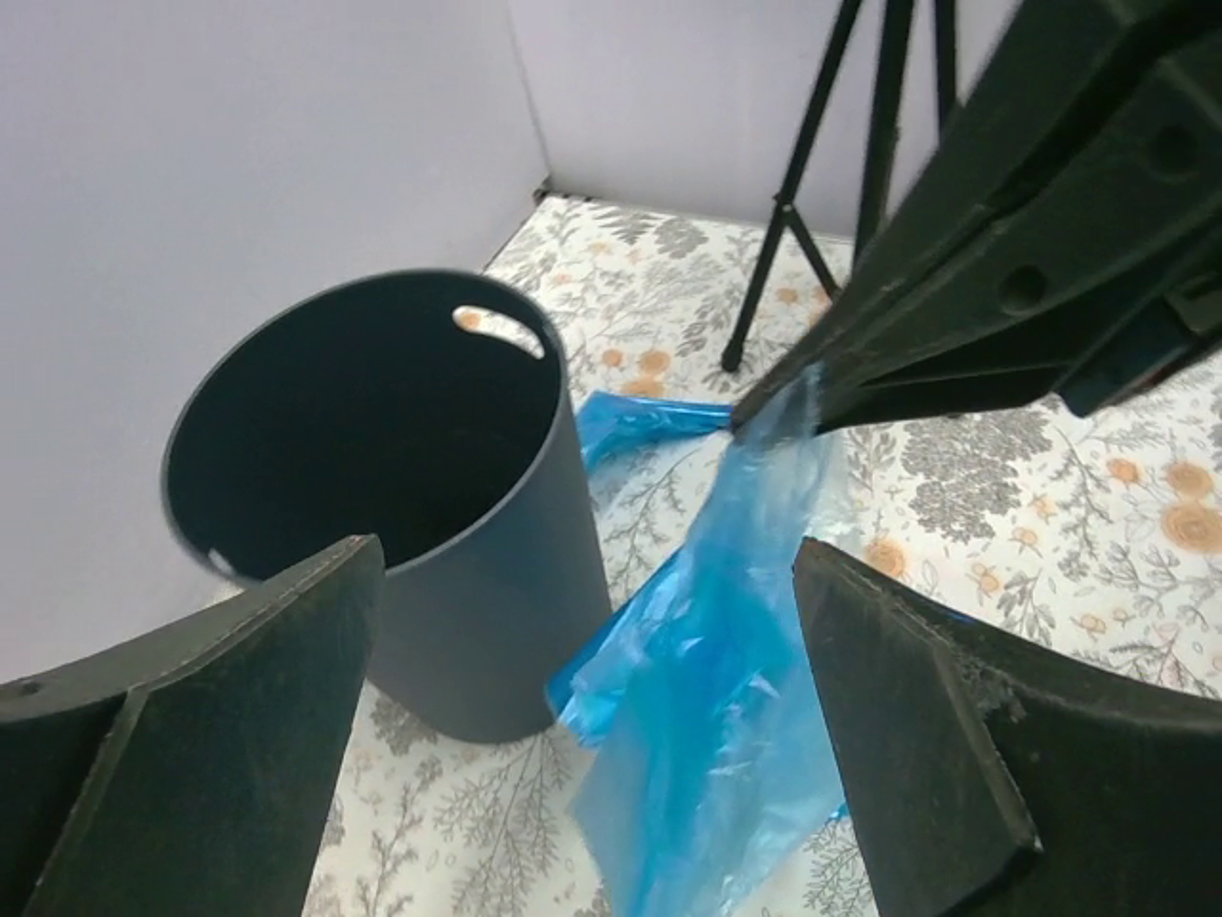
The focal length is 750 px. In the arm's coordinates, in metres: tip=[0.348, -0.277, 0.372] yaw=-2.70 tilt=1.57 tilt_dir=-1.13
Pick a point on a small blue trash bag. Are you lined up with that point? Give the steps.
Small blue trash bag: pixel (711, 778)
Spot straight below the gripper: (634, 693)
Offset right in the image ≈ 0.018 m
Offset up in the image ≈ -0.020 m
Image right, in the arm's axes = (cos(yaw), sin(yaw)) = (cos(-2.70), sin(-2.70)) = (-0.904, -0.427)
Image up, in the arm's axes = (-sin(yaw), cos(yaw)) = (0.427, -0.904)
Move = offset right · image right + offset up · image up = 0.018 · (-0.904, -0.427) + (-0.020) · (0.427, -0.904) = (-0.025, 0.010) m
New position = tip + move = (0.348, -0.277) + (-0.025, 0.010) = (0.323, -0.267) m
Distance to move = √((-0.025)² + 0.010²) = 0.027 m
Lined up (within 0.02 m)? 0.027 ≥ 0.02, so no
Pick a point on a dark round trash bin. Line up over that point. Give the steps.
Dark round trash bin: pixel (363, 415)
Spot straight below the gripper: (634, 693)
Offset right in the image ≈ -0.173 m
Offset up in the image ≈ 0.229 m
Image right, in the arm's axes = (cos(yaw), sin(yaw)) = (cos(-2.70), sin(-2.70)) = (-0.904, -0.427)
Image up, in the arm's axes = (-sin(yaw), cos(yaw)) = (0.427, -0.904)
Move = offset right · image right + offset up · image up = -0.173 · (-0.904, -0.427) + 0.229 · (0.427, -0.904) = (0.254, -0.133) m
New position = tip + move = (0.348, -0.277) + (0.254, -0.133) = (0.602, -0.410) m
Distance to move = √(0.254² + (-0.133)²) = 0.287 m
Lined up already (within 0.02 m)? 0.287 ≥ 0.02, so no
